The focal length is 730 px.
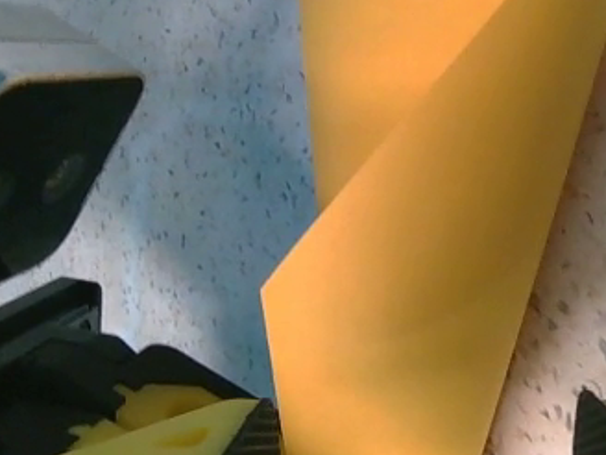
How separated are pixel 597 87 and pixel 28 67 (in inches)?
3.25

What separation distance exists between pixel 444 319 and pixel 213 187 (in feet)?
0.364

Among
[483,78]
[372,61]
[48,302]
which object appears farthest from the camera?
[48,302]

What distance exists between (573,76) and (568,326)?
0.135 ft

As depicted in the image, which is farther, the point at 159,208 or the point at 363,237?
the point at 159,208

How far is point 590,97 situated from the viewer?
10.7cm

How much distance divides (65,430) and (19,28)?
0.066 m

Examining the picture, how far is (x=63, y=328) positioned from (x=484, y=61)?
10.4 centimetres

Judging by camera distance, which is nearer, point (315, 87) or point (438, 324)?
point (438, 324)

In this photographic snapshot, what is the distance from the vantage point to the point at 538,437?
12.0cm

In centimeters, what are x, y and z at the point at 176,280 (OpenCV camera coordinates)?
(-3.8, 1.6, 23.3)

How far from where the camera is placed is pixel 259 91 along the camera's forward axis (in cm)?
18.8

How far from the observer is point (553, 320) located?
0.382ft

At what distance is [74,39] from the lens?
4.87 inches

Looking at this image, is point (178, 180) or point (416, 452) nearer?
point (416, 452)

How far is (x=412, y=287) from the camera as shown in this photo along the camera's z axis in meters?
0.112

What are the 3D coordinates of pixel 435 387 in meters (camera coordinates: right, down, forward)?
(0.021, 0.026, 0.116)

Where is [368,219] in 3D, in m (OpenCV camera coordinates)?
(0.010, -0.001, 0.111)

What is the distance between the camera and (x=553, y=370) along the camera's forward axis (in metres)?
0.117

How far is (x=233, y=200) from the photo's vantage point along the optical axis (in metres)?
0.201

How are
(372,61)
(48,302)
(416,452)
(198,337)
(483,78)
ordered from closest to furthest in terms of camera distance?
(483,78), (416,452), (372,61), (48,302), (198,337)

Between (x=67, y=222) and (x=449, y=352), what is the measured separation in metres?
0.072

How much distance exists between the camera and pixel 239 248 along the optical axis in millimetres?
200
